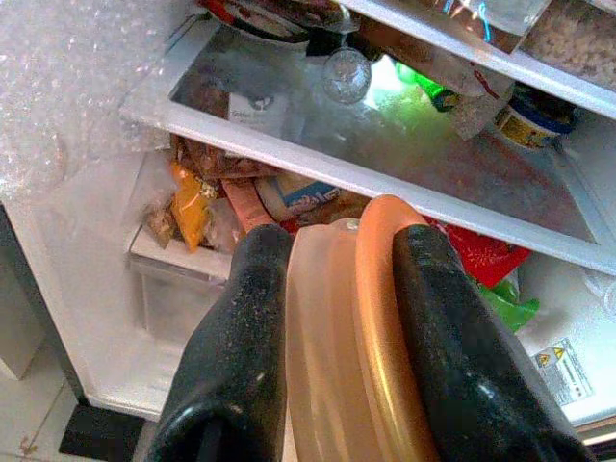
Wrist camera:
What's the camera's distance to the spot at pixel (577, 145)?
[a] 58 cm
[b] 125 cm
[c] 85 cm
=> [a]
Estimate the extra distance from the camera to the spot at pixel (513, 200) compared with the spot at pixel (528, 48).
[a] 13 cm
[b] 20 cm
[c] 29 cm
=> [b]
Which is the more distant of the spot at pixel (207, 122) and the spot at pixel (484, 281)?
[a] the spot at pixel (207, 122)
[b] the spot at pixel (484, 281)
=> [b]
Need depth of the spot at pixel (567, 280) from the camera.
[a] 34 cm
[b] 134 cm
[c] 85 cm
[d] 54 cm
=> [d]
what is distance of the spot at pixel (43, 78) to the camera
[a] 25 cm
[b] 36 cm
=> [a]
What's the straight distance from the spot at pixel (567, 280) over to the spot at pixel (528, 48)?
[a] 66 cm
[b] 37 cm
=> [b]
